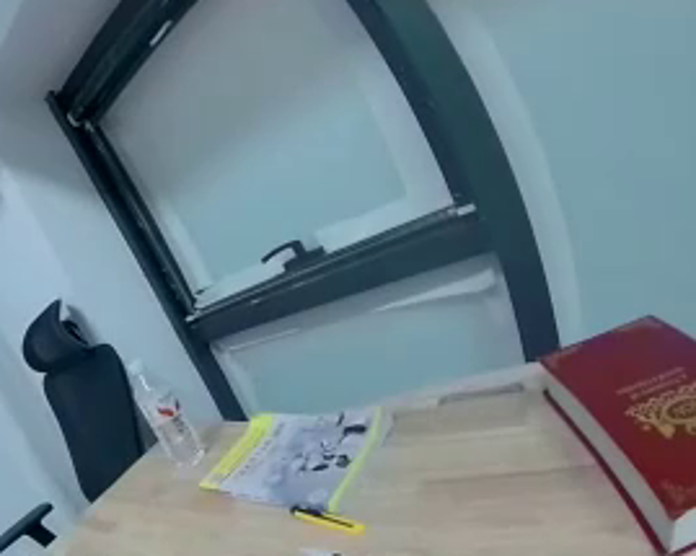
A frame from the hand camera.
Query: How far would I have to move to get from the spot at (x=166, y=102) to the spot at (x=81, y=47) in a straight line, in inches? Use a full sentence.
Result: From the spot at (x=166, y=102) to the spot at (x=81, y=47) it is 12.7 in.
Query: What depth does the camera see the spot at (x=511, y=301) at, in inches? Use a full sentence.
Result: The range from the camera to the spot at (x=511, y=301) is 33.4 in.
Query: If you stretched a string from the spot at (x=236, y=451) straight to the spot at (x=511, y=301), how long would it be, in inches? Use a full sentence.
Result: The spot at (x=236, y=451) and the spot at (x=511, y=301) are 24.2 in apart.
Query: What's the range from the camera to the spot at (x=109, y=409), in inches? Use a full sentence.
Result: From the viewpoint of this photo, the spot at (x=109, y=409) is 33.1 in away.
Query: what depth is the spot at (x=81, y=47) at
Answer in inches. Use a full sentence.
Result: The spot at (x=81, y=47) has a depth from the camera of 36.4 in.
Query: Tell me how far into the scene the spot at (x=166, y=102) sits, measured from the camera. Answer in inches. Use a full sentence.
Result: The distance from the camera to the spot at (x=166, y=102) comes out to 39.4 in.
